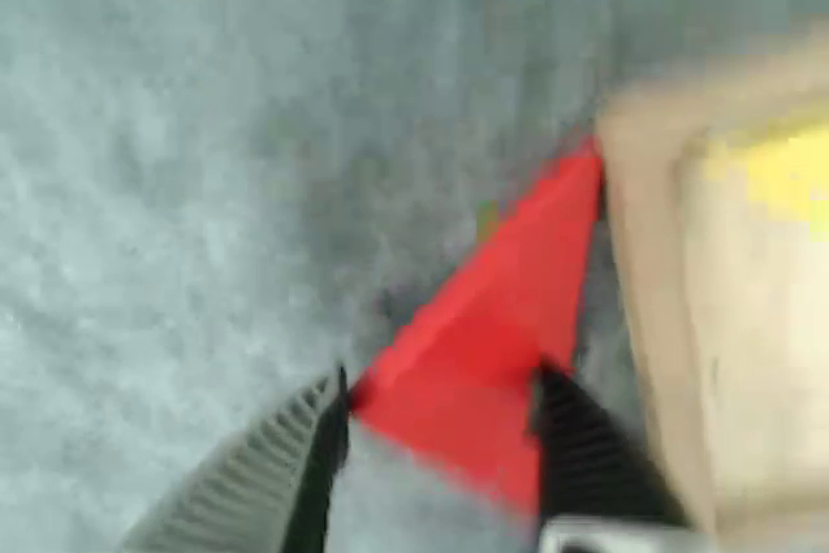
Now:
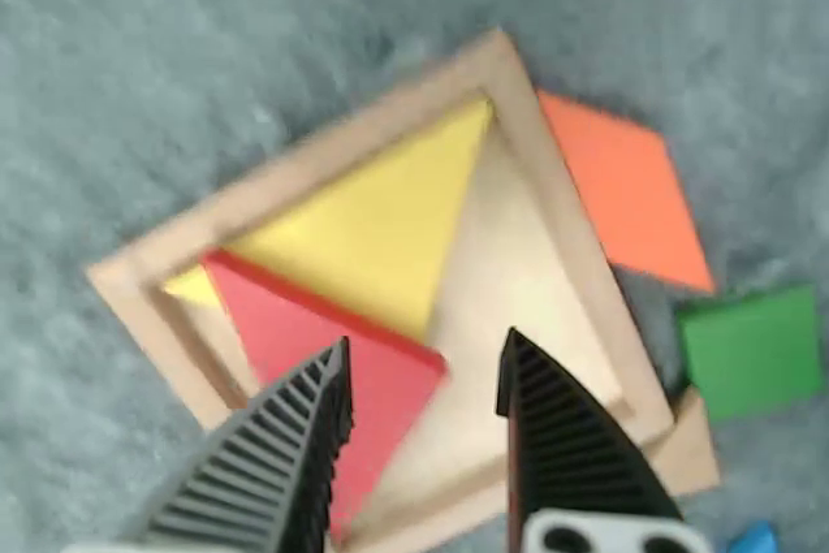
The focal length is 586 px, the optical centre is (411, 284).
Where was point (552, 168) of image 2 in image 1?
out of view
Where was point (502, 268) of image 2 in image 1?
out of view
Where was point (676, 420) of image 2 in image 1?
out of view
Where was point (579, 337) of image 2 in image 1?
out of view
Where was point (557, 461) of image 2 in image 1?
on the gripper
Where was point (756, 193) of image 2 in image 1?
out of view
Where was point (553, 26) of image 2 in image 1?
out of view
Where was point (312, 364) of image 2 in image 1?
on the gripper
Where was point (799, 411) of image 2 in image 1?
out of view
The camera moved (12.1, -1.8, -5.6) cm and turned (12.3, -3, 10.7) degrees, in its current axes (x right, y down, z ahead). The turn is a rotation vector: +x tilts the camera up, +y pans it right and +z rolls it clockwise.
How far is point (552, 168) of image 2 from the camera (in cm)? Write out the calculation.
Match in image 1: out of view, so can't triangulate
Depth ≈ 14.9 cm
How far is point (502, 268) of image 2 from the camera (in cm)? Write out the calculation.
Match in image 1: out of view, so can't triangulate
Depth ≈ 16.5 cm
